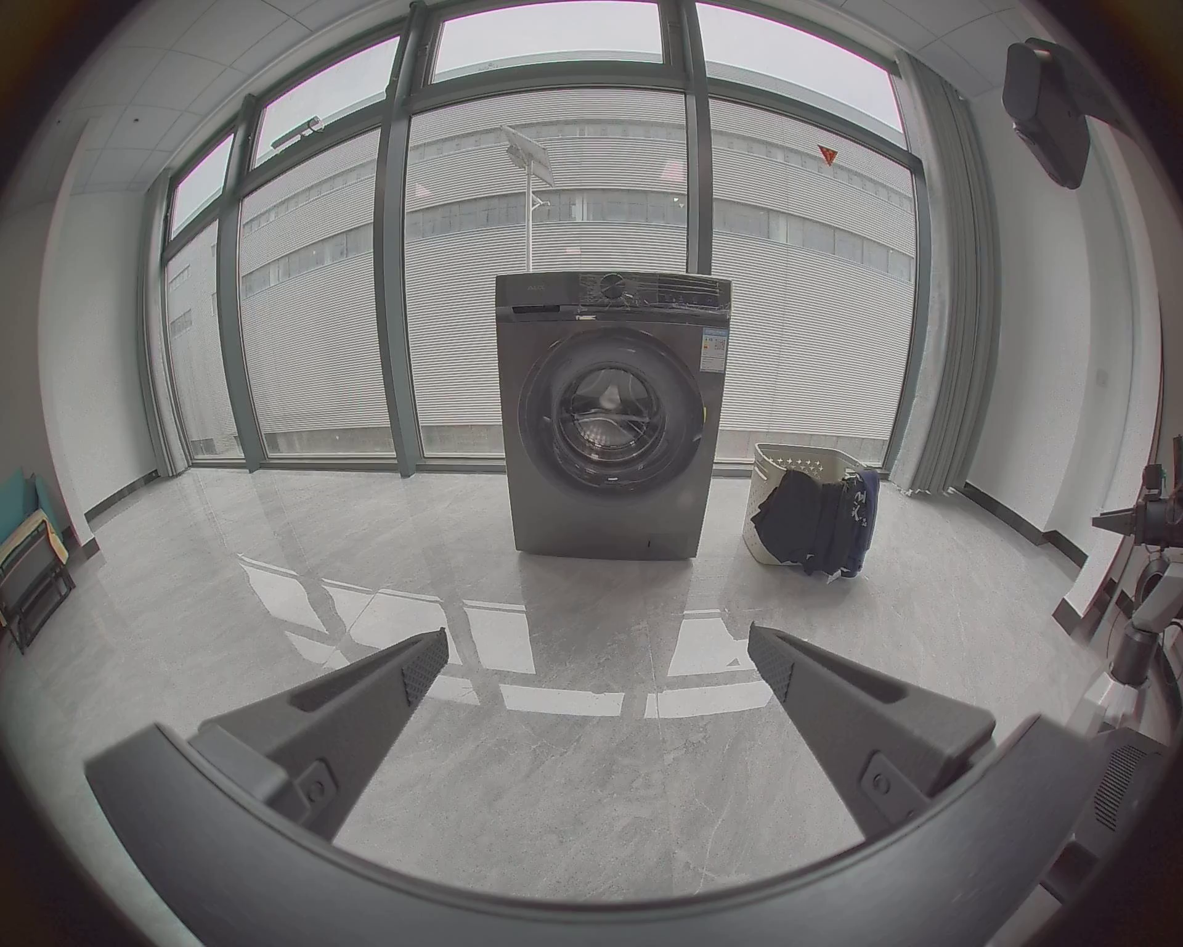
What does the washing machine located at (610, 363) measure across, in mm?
About 575 millimeters.
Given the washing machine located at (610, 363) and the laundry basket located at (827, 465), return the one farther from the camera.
The laundry basket.
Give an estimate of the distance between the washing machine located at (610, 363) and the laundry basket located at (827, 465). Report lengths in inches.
About 35.6 inches.
